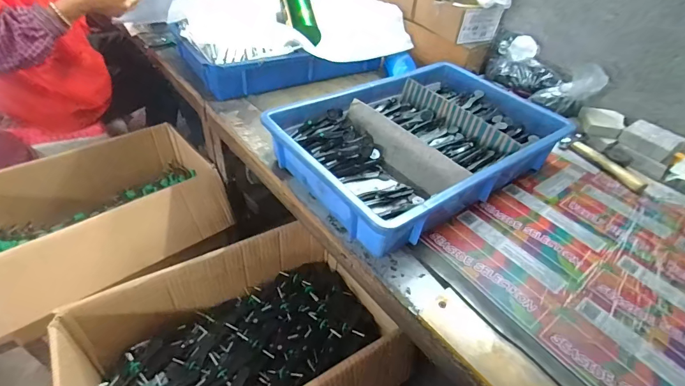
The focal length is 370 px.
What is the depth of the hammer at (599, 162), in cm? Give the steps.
Edge pixels: (564, 138), (644, 188)
Real size across the line of sight ≈ 17.2 cm
Apparent size = √((644 − 564)² + (188 − 138)²) = 94 px
Distance = focal length × real size ÷ apparent size = 370 × 17.2 ÷ 94 = 67.7 cm
